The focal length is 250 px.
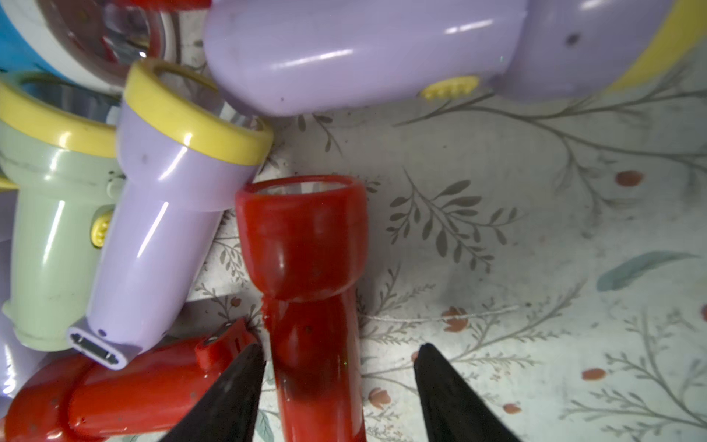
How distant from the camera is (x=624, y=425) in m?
0.108

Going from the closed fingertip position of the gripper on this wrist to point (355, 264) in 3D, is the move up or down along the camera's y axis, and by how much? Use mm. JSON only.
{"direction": "up", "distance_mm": 36}

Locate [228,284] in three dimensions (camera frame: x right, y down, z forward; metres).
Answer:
(-0.060, 0.033, 0.131)

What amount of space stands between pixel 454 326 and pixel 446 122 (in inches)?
3.27

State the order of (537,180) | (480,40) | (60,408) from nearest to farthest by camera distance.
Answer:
1. (480,40)
2. (537,180)
3. (60,408)

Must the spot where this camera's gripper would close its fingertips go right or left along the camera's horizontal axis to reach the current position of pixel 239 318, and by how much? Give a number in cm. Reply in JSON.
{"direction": "left", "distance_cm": 5.5}

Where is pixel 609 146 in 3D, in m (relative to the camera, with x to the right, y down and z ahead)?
(0.096, -0.023, 0.088)

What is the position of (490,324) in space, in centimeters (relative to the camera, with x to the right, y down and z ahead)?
(6.6, 4.4, 11.0)

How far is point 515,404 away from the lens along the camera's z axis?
0.378 feet

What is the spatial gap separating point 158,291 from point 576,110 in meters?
0.172

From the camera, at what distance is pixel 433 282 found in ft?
0.362

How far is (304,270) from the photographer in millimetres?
75

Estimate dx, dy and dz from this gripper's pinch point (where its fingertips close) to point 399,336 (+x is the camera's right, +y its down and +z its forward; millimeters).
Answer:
(27, 3, 24)

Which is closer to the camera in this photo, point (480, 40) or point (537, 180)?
point (480, 40)

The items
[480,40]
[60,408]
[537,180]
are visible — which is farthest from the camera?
[60,408]

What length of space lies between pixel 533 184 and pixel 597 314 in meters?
0.057

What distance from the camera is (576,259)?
0.321 feet

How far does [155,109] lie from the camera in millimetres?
68

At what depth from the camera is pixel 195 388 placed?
0.107m

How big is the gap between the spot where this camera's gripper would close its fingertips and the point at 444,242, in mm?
60

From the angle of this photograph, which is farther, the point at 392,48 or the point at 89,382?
the point at 89,382

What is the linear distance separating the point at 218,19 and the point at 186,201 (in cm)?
5.3

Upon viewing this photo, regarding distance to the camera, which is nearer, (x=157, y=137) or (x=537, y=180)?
(x=157, y=137)

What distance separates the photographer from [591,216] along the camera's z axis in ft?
0.307

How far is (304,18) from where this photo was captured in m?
0.066

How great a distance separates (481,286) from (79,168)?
159 mm

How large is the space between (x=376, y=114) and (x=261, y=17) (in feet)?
0.164
